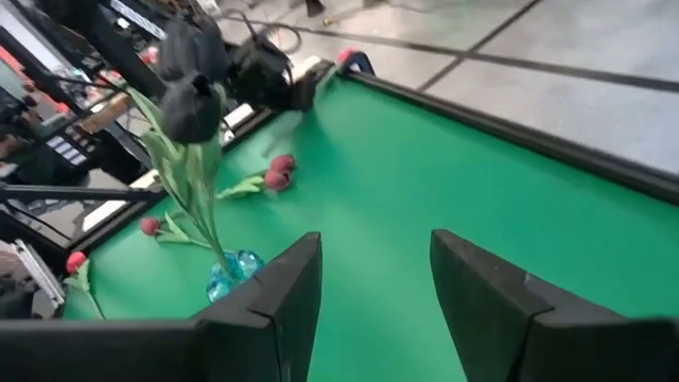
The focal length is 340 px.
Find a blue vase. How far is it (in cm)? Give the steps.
Position in the image: (244, 261)
Endpoints: (207, 288), (254, 252)
Span in the image = √((254 − 207)² + (288 − 252)²) = 59 px
Physical span ≈ 6.5 cm
Distance from the camera = focal length × physical span ÷ span in the image = 340 × 6.5 ÷ 59 = 37.5 cm
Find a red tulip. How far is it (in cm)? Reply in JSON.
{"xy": [76, 260], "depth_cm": 69.9}
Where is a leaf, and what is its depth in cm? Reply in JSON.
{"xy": [175, 229], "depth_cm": 65.8}
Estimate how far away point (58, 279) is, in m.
0.704
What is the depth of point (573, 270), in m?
0.319
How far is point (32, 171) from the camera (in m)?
1.737
